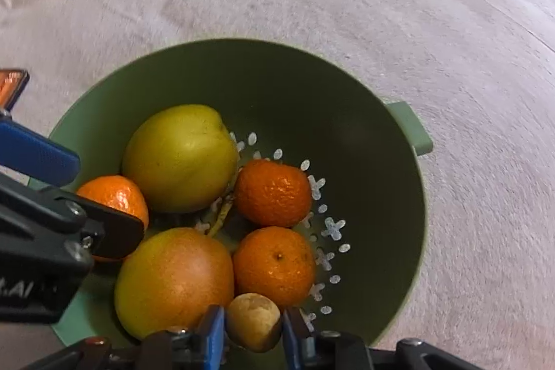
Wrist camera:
Suppose the camera were aimed squarely at the phone. Which way, right or left, should it pan to center the green colander?
Answer:
Right.
Copying the photo's arrangement of the yellow-green apple and the phone onto a shelf, which side would the phone occupy, right or left?
Answer:
Left.
Suppose someone at the camera is told the red-blushed pear is leftward of the green colander. Were they told the truth?
Answer:
Yes.
For someone standing in front of the camera and facing it, is the red-blushed pear to their right or left?
Answer:
Right.
If a depth cutoff kept only the closer of the small brown round fruit at (252,323) and the phone, would the small brown round fruit at (252,323) be cut out?
Answer:
No.
Would the centre of the photo get closer to the yellow-green apple if the yellow-green apple were nudged slightly rightward?
Answer:
Yes.
